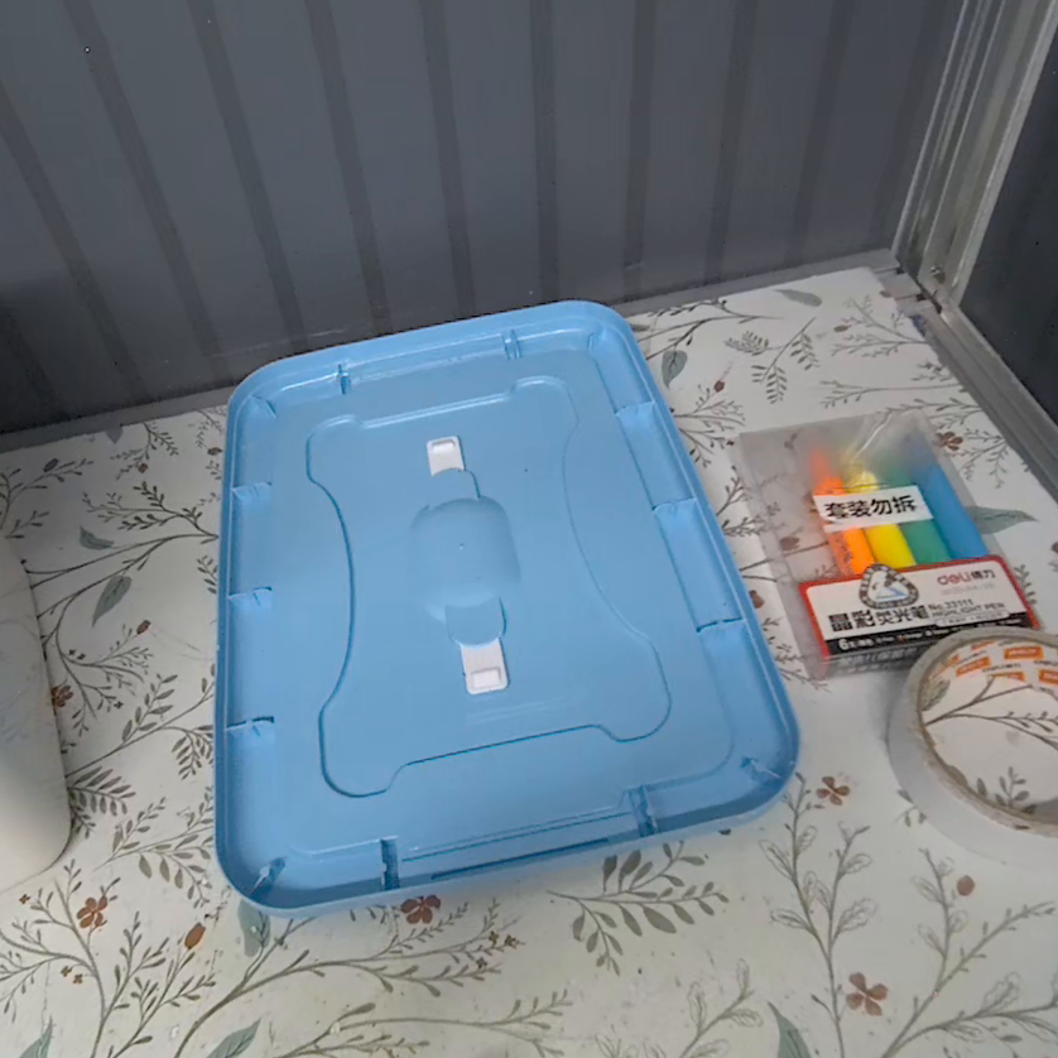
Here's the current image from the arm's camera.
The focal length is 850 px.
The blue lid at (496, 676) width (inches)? 9.9 in
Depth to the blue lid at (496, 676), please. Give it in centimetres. 38.9 cm
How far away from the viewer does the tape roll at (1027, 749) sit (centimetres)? 34.7 cm
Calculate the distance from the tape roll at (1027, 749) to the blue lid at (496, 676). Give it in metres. 0.222 m
